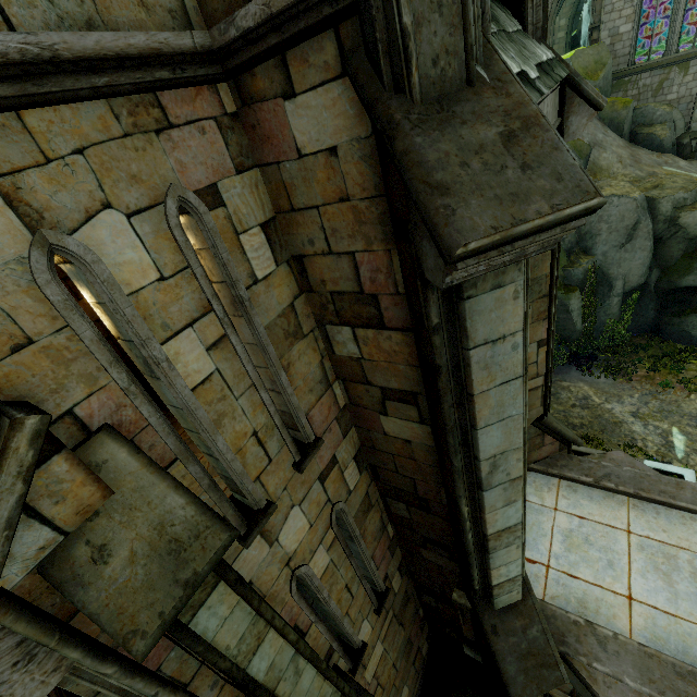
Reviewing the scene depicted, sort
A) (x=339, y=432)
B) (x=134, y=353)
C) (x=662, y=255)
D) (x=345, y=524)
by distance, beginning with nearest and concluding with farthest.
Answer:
(x=134, y=353)
(x=339, y=432)
(x=345, y=524)
(x=662, y=255)

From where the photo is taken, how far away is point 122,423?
100 inches

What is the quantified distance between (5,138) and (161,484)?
2.20 m

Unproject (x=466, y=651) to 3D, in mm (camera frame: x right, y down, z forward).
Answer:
(2824, 7248, 8328)

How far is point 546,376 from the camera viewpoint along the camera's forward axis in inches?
281

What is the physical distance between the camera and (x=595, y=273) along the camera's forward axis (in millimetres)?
17734

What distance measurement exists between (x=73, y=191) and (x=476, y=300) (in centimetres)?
274

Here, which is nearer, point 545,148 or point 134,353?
point 545,148

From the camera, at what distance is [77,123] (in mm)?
2158

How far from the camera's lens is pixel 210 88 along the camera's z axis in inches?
112

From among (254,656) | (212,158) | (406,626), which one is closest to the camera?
(212,158)

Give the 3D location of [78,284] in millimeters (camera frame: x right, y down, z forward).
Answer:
(-1887, -446, 2439)

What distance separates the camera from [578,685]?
6.11m

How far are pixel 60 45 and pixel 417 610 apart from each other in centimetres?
1099

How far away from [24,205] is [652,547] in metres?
10.3

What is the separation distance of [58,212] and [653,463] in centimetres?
1624

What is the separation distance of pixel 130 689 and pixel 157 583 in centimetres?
114

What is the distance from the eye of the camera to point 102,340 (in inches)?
94.3

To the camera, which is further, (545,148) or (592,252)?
(592,252)

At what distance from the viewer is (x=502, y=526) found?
4219 millimetres

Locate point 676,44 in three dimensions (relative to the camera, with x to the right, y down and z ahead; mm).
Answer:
(20993, -19461, 22281)

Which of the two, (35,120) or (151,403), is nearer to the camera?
(35,120)

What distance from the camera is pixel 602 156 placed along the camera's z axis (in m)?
21.1
